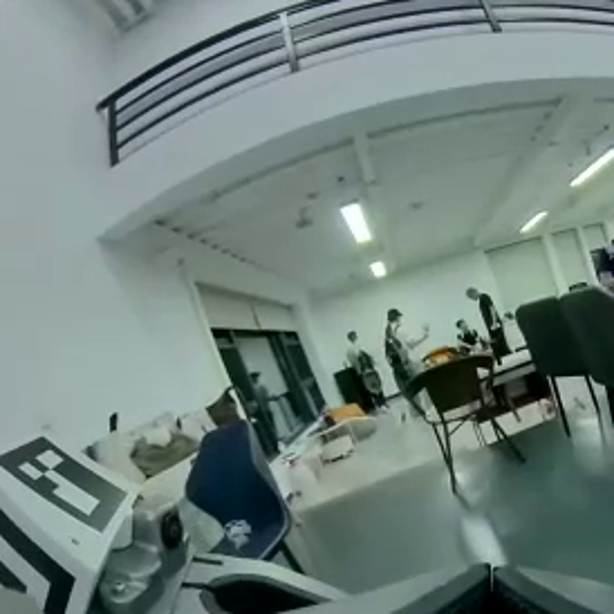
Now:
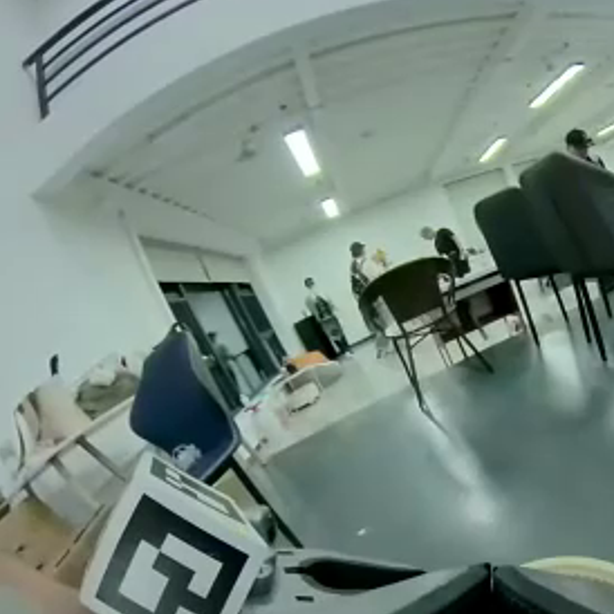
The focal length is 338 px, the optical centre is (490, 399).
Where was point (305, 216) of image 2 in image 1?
[354, 273]
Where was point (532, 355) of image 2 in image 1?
[562, 446]
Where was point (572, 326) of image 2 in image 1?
[601, 414]
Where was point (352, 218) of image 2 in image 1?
[398, 278]
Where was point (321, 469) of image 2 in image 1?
[353, 533]
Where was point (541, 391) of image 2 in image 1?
[568, 489]
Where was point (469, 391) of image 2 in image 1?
[499, 474]
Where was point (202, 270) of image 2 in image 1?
[253, 317]
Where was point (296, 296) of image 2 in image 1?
[339, 348]
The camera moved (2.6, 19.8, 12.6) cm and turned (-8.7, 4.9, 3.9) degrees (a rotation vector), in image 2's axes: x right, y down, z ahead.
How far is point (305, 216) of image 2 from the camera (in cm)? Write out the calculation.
Match in image 1: (354, 273)
Lens distortion: too large to triangulate
Depth ≈ 465.8 cm
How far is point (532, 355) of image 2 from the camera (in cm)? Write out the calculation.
Match in image 1: (562, 446)
Lens distortion: small
Without the rotation = (562, 446) rotated by (8.7, -4.9, -3.9) degrees = (533, 390)
Parallax in y = 390 − 355 = 35 px
Pixels from centre = 390 − 399 = -9 px
Depth = (focal length × move down − pixels from centre × move ahead) / parallax = (338 × 19.8 − (-9) × 12.6) / 35 = (6692.4 − (-113.4)) / 35 = 6805.8 / 35 = 194.5 cm
